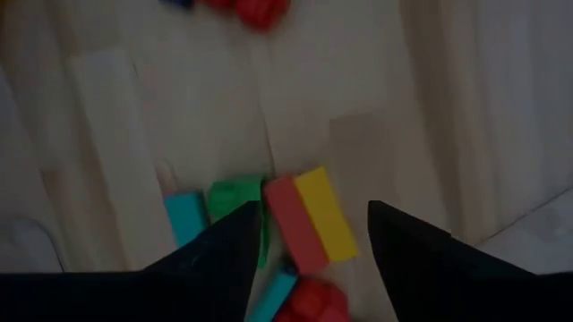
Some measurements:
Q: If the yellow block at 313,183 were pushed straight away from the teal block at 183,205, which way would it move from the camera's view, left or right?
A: Right
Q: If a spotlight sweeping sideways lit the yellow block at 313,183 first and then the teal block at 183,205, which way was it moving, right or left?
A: Left
